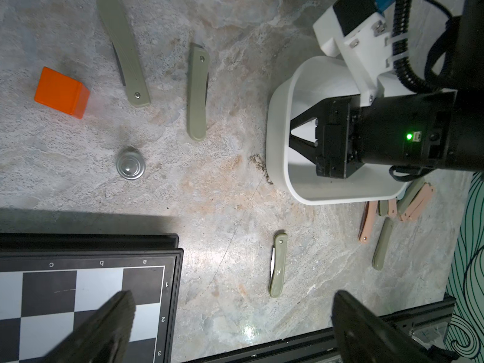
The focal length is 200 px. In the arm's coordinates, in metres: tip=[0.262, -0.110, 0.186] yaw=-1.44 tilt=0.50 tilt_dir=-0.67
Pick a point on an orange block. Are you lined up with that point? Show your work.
Orange block: at (61, 92)
Where the gripper would land: (179, 210)
Error right in the image ≈ -0.100 m
Error up in the image ≈ 0.115 m
Image right, in the arm's axes = (cos(yaw), sin(yaw)) = (cos(-1.44), sin(-1.44)) = (0.130, -0.991)
Image up, in the arm's axes = (-sin(yaw), cos(yaw)) = (0.991, 0.130)
Move = error right × image right + error up × image up = -0.100 × (0.130, -0.991) + 0.115 × (0.991, 0.130) = (0.101, 0.114) m
Target = tip + move = (0.262, -0.110) + (0.101, 0.114) = (0.363, 0.004) m
Length of the move = √(0.101² + 0.114²) = 0.152 m
Lined up (within 0.02 m)? 0.152 ≥ 0.02, so no
